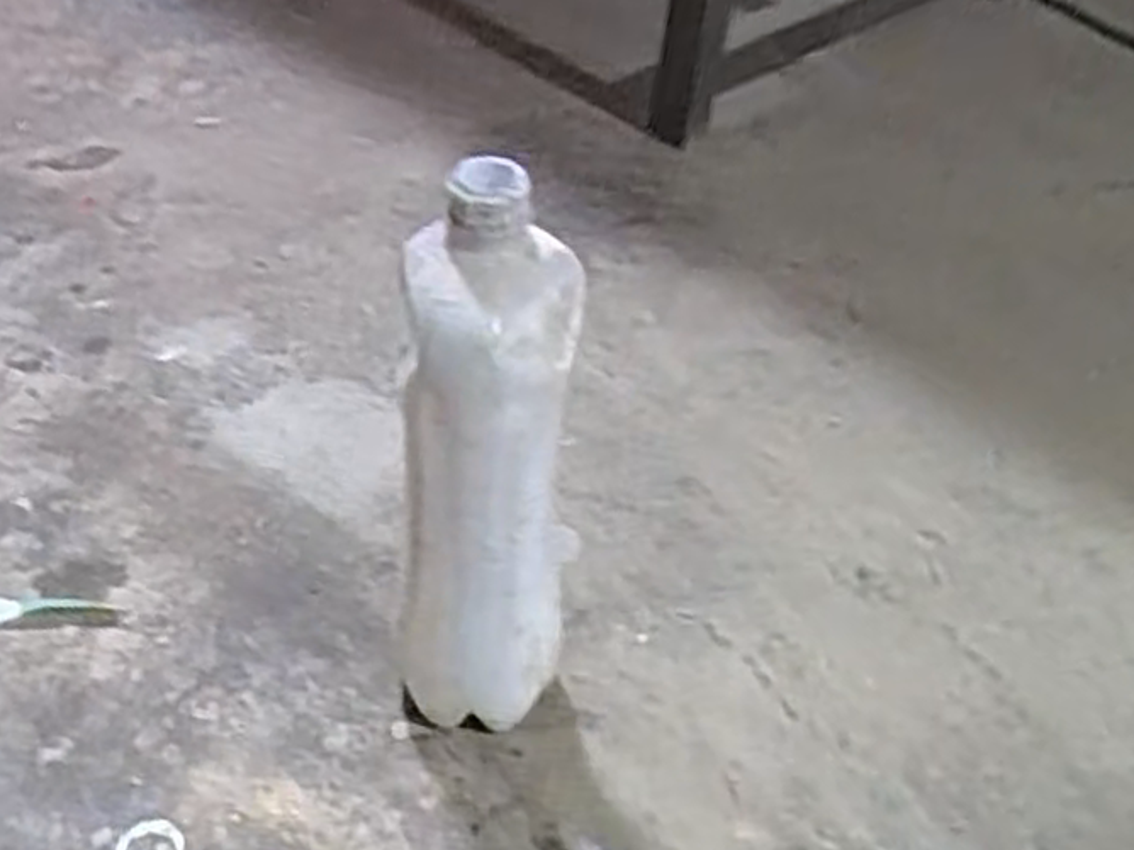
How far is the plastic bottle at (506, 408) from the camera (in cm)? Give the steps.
Edge pixels: (491, 154), (491, 732)
Physical size ≈ 24.6 cm
Size in the image = 732 - 154 = 578 px
Focal length ≈ 1200 px
Depth = focal length · physical size / size in the image = 1200 · 24.6 / 578 = 51.1 cm
